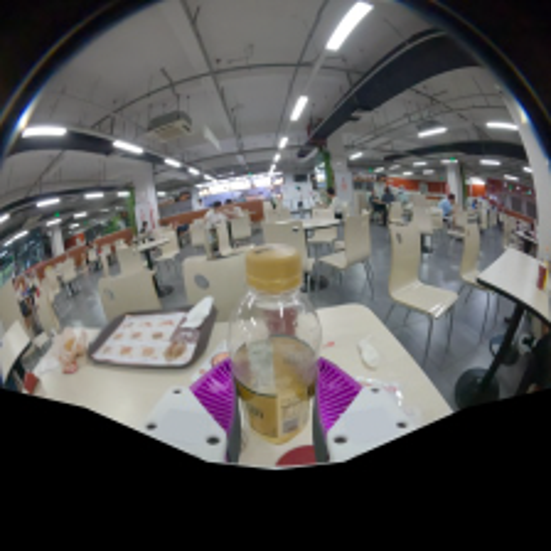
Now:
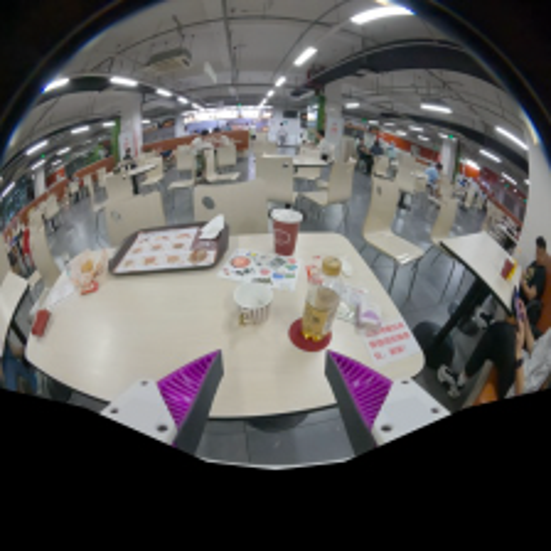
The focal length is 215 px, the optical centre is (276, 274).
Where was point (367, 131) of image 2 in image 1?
[376, 181]
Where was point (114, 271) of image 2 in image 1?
[92, 356]
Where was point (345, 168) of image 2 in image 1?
[359, 222]
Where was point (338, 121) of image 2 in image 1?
[346, 176]
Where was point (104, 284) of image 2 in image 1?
[83, 367]
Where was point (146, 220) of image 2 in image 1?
[138, 300]
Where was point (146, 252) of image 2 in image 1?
[125, 339]
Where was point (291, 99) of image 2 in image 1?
[298, 161]
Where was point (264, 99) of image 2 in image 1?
[273, 165]
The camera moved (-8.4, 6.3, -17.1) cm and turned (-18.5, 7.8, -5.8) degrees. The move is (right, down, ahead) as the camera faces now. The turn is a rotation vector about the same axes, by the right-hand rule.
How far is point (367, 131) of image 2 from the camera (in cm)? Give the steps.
Same point in image 1: (376, 181)
Lens distortion: too large to triangulate
Depth by eye: about 618.0 cm
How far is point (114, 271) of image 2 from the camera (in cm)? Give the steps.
Same point in image 1: (92, 356)
Lens distortion: too large to triangulate
Depth by eye: about 55.4 cm
